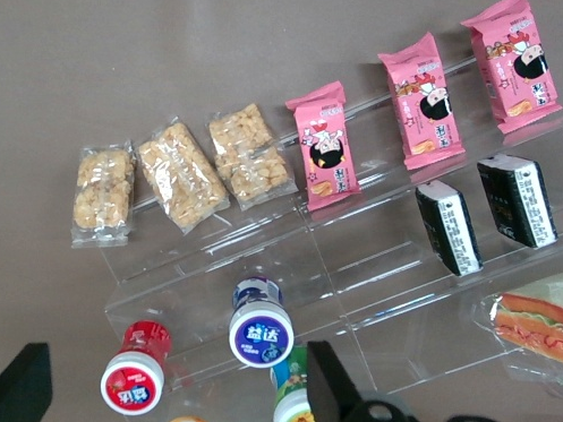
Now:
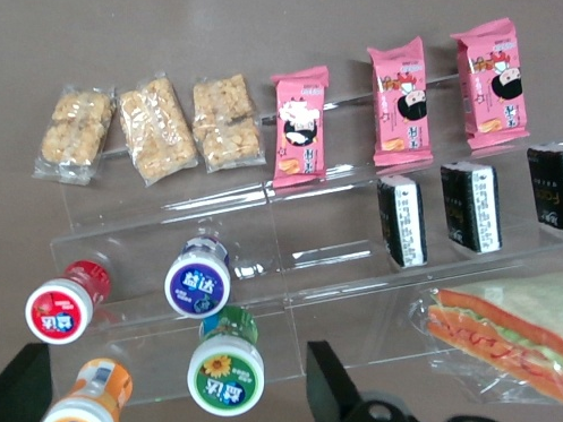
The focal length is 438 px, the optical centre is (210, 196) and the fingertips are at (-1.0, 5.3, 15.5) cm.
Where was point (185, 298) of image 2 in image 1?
[251, 350]
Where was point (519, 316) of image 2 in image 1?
out of view
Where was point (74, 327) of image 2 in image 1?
[150, 397]
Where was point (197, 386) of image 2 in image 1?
out of view
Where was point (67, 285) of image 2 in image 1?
[134, 358]
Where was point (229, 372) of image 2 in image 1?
out of view
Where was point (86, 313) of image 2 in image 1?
[159, 381]
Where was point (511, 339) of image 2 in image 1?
out of view
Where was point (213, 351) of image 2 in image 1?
[295, 409]
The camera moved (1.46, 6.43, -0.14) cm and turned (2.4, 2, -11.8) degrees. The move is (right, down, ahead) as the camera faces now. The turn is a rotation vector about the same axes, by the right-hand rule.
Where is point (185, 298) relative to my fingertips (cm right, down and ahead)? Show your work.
Same point in image 1: (251, 350)
Lens distortion: small
With the camera's turn undone = (251, 350) rotated by (-2.4, -2, 11.8) degrees = (202, 374)
Shift in y = 374 - 298 = 76 px
Pixels from centre = 374 - 196 = 178 px
Depth = (focal length * move down - pixels from centre * move ahead) / shift = (438 * 6.43 - 178 * (-0.14)) / 76 = (2816.34 - (-24.92)) / 76 = 2841.26 / 76 = 37.4 cm
Right of the camera = (x - centre x) * depth / focal length = (185 - 210) * 37.4 / 438 = -2.1 cm
Down from the camera = (y - centre y) * depth / focal length = (298 - 196) * 37.4 / 438 = 8.7 cm
From the fingertips = (right, down, depth) - fingertips = (-2.1, 8.7, 37.4) - (-1.0, 5.3, 15.5) = (-1.1, 3.4, 21.9) cm
Is that point where the fingertips would close? no
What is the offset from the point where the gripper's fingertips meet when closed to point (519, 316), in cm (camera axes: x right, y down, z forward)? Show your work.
Same point in image 1: out of view, so can't triangulate
Estimated depth ≈ 29.9 cm
Right of the camera ≈ 21.4 cm
Down from the camera ≈ 8.3 cm
From the fingertips = (right, down, depth) - fingertips = (21.4, 8.3, 29.9) - (-1.0, 5.3, 15.5) = (22.4, 3.0, 14.4) cm
Is that point where the fingertips would close? no
